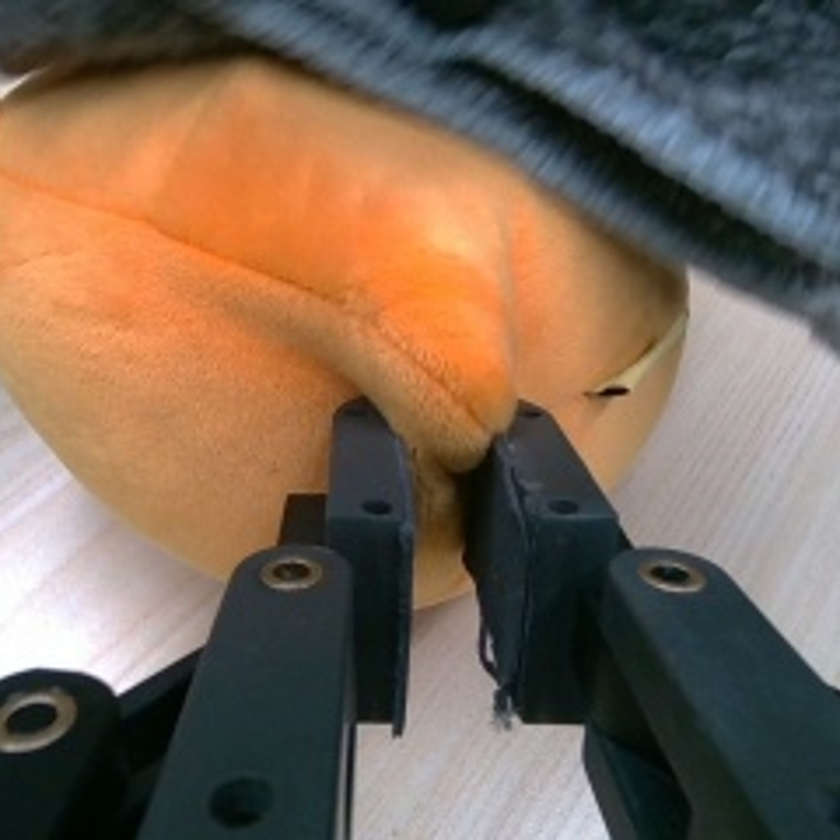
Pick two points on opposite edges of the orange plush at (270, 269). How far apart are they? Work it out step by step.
Physical size ≈ 7.1 cm
Opposite edges: (142, 526), (355, 100)
Size in pixels = √((355 − 142)² + (526 − 100)²) = 476 px
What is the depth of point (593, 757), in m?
0.077
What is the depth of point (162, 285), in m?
0.097
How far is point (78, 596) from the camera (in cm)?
16.6
